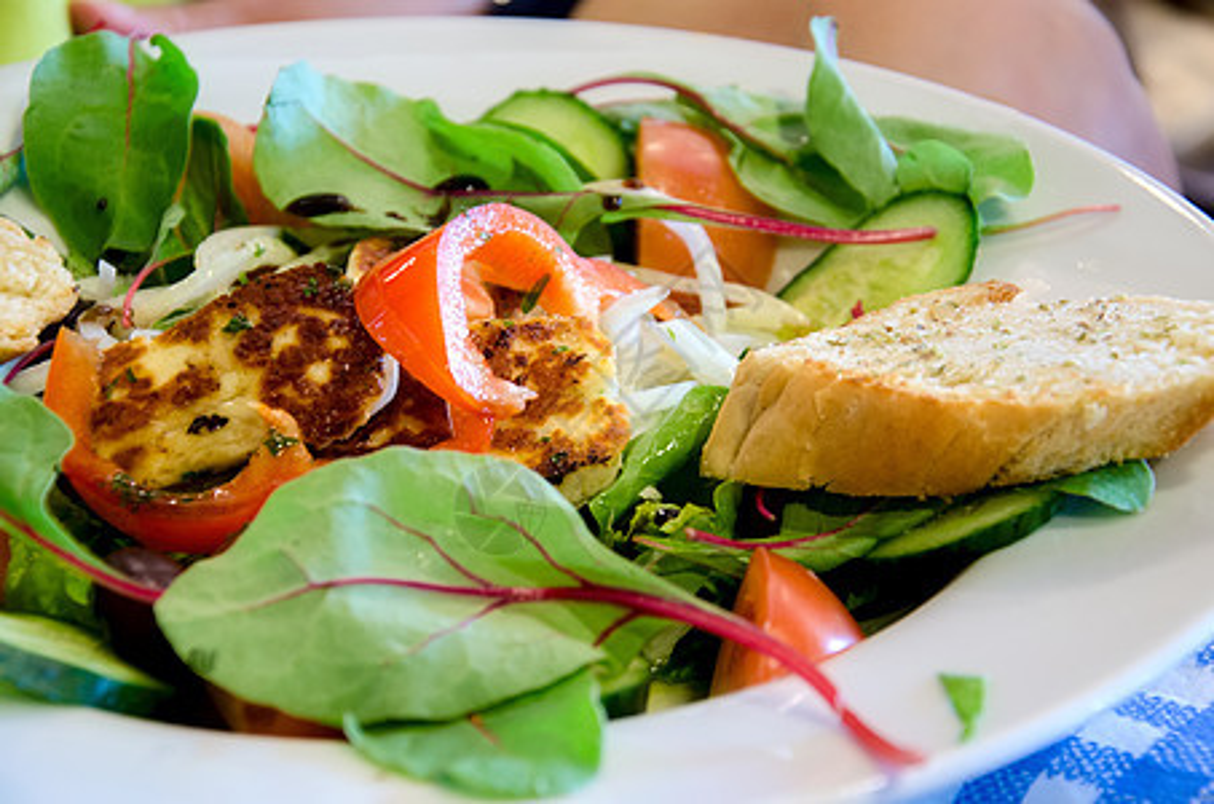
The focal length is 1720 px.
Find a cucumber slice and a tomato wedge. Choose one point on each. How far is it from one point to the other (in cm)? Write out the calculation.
Cucumber slice: pixel (891, 261), depth ~ 40.8 cm
Tomato wedge: pixel (443, 301), depth ~ 32.9 cm
Difference in the image plane ~ 10.0 cm
Depth difference = 40.8 - 32.9 = 7.9 cm
Total distance = sqrt(difference in the image plane**2 + depth difference**2) = sqrt(10.0**2 + 7.9**2) = 12.7 cm
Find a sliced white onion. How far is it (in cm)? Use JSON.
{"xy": [213, 272], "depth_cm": 37.9}
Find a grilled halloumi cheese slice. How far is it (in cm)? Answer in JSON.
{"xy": [548, 422], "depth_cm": 32.8}
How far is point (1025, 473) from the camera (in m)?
0.30
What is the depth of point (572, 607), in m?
0.28
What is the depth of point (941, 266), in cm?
40.1
